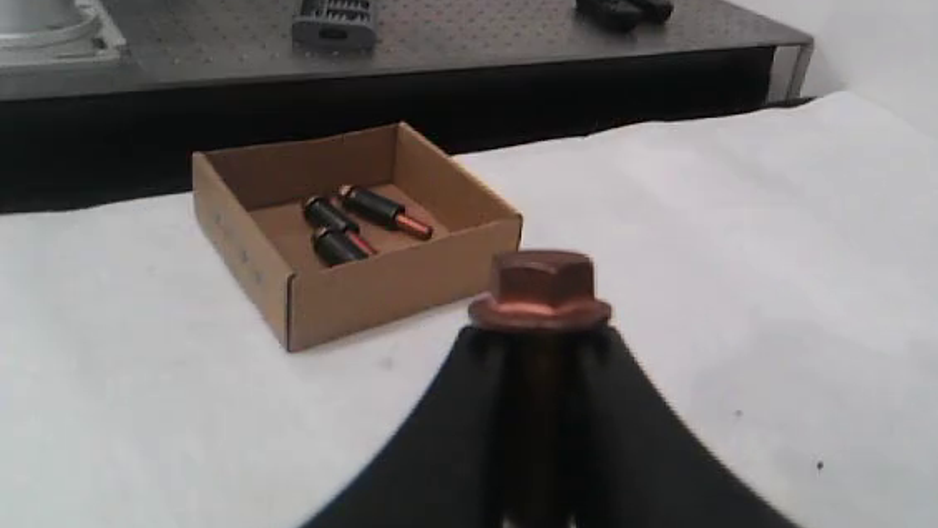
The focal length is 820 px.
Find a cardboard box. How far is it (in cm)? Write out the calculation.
Position in the image: (253, 190)
Opposite edges: (222, 255), (516, 214)
Size in the image = √((516 - 222)² + (255 - 214)²) = 297 px
Physical size ≈ 16.9 cm
Depth = focal length × physical size / size in the image = 820 × 16.9 / 297 = 46.7 cm
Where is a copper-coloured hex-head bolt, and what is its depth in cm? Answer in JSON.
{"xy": [540, 288], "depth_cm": 10.9}
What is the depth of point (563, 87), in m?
0.759
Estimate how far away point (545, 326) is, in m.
0.105
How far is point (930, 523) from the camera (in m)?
0.383
